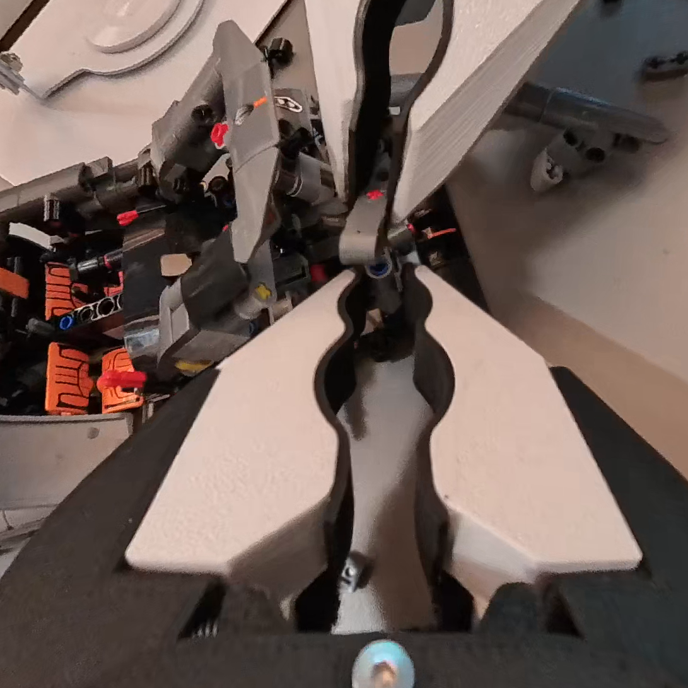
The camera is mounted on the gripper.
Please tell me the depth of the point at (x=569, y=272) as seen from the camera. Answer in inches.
About 6.2 inches.
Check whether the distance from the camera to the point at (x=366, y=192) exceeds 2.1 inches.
Yes.
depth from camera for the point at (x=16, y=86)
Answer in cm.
About 27.3 centimeters.
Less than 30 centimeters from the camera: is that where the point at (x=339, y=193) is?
Yes.
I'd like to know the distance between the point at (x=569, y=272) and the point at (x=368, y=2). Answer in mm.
About 102 millimeters.
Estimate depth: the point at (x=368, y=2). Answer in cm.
About 9.5 centimeters.
